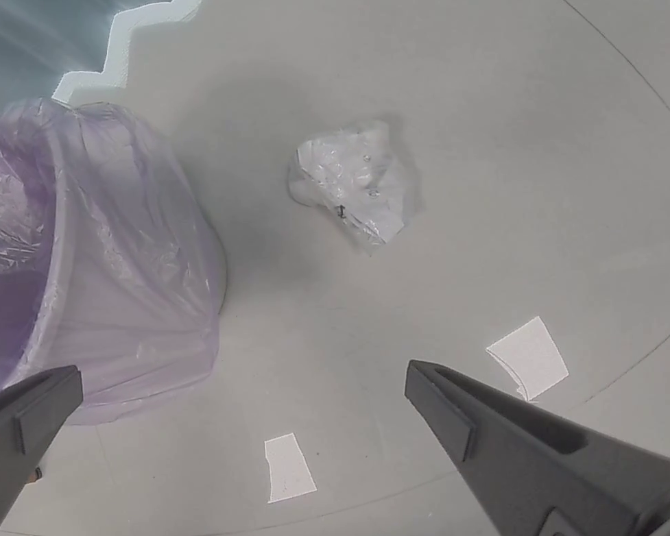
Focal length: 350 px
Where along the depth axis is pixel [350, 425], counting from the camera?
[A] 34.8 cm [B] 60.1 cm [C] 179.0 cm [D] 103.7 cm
A
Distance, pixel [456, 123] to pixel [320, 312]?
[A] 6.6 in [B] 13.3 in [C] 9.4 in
C
